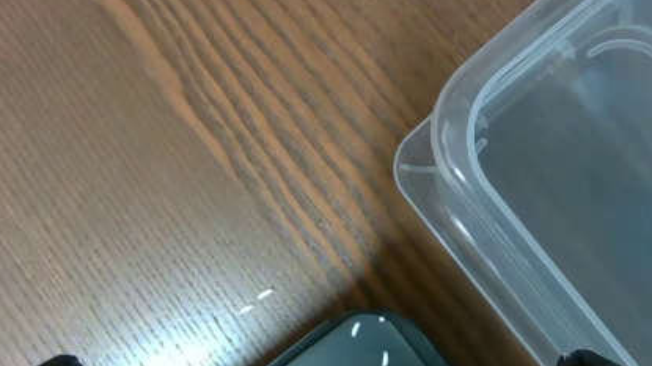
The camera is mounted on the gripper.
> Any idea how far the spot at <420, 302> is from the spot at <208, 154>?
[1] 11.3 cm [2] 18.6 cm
[1]
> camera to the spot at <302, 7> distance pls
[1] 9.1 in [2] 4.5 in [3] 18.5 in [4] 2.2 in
[1]
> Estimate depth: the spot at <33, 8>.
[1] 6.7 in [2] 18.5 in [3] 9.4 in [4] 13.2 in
[3]
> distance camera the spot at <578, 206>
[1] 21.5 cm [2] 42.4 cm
[1]
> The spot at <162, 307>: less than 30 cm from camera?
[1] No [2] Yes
[2]
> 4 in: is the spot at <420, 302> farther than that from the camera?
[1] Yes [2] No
[1]
